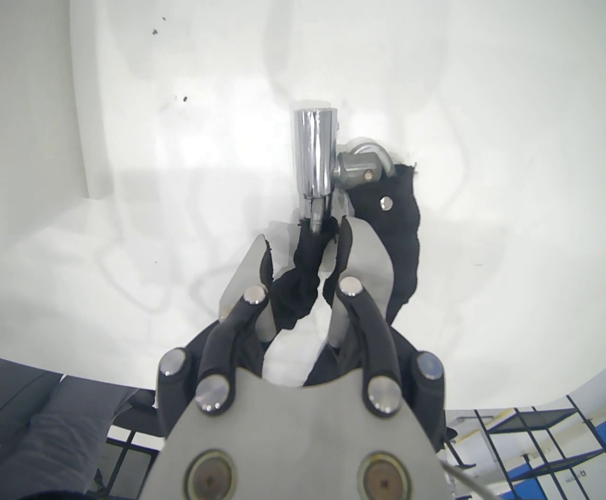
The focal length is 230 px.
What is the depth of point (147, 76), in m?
0.09
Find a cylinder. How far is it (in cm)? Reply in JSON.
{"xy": [314, 125], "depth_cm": 9.0}
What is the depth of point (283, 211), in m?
0.12
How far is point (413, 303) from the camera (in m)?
0.17
